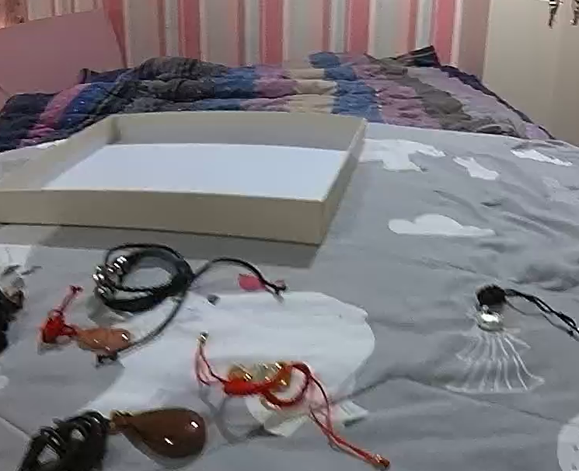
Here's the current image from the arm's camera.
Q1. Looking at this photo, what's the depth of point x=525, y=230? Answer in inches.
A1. 14.0 inches

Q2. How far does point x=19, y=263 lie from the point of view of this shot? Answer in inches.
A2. 13.2 inches

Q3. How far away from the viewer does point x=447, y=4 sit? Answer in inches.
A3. 104.9 inches

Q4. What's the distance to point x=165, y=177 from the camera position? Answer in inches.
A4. 18.3 inches

